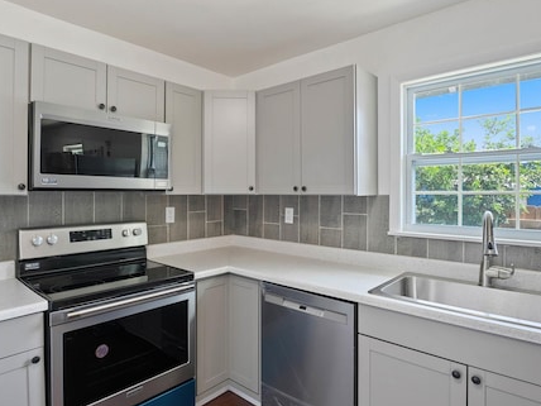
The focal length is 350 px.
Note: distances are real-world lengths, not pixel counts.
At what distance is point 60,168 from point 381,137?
75.1 inches

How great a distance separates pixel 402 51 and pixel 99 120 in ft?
6.14

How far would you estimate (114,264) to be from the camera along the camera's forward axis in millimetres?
2272

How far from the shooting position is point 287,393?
2.09 metres

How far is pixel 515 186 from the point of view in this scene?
1.94 meters

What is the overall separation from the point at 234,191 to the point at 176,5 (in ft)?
4.26

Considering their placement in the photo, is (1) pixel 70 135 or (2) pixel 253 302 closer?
(1) pixel 70 135

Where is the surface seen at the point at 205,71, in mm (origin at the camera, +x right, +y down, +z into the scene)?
(-577, -1157, 2977)

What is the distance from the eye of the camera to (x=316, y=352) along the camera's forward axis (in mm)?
1936

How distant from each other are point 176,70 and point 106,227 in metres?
1.35

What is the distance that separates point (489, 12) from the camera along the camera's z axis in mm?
1853

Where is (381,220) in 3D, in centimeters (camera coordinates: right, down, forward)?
(72, 11, 233)

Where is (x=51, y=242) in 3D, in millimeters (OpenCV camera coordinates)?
(-1273, 222, 1990)

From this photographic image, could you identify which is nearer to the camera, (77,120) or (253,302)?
(77,120)

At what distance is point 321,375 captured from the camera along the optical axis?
1924 millimetres

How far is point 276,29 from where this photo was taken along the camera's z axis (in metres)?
2.24

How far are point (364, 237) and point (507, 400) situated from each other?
3.77 feet

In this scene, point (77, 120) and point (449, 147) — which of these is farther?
point (449, 147)

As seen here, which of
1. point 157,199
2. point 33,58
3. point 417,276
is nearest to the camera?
point 33,58

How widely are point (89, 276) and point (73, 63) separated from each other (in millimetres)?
1196

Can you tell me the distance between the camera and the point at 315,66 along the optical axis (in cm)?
262

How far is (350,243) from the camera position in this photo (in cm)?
247

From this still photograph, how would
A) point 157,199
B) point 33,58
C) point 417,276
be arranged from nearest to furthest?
point 33,58, point 417,276, point 157,199
